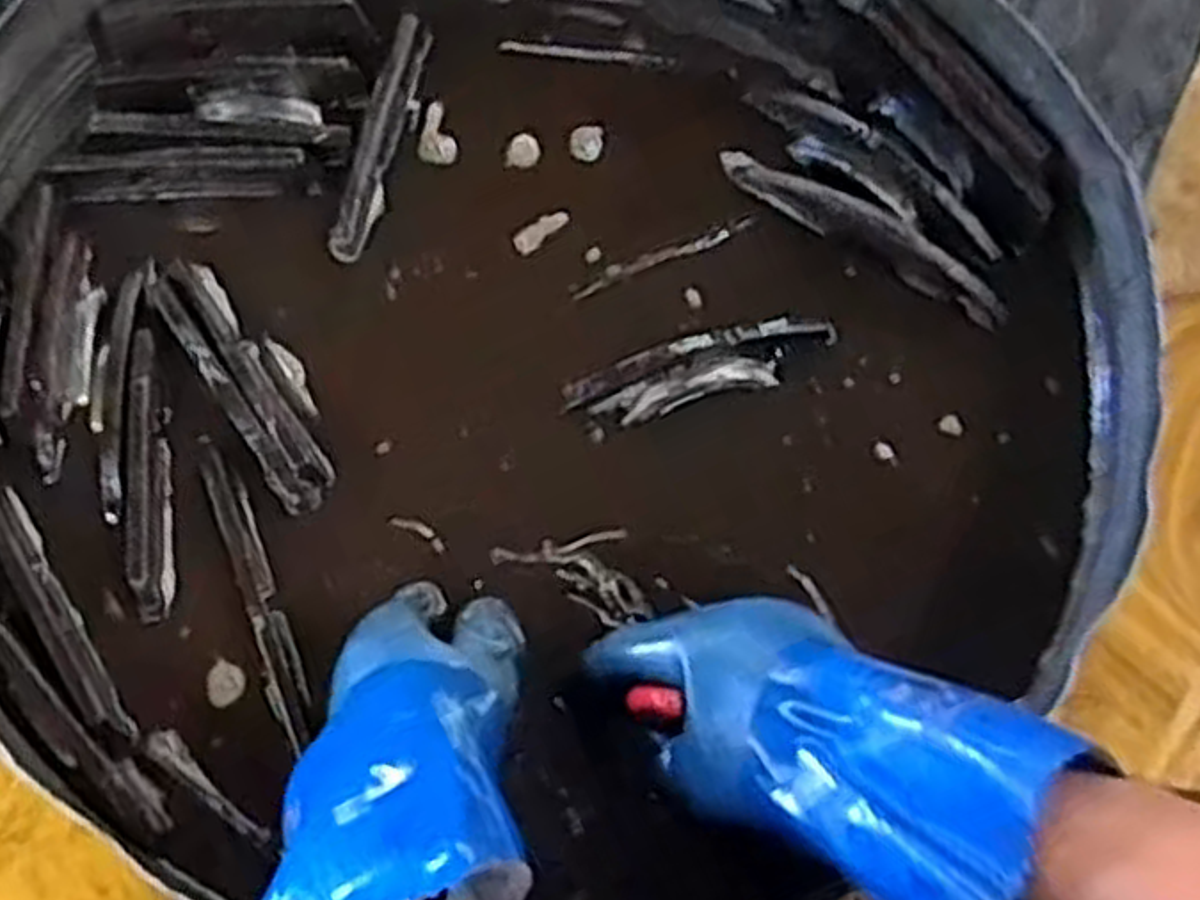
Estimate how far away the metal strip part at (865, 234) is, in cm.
63.6
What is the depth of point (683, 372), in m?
0.60
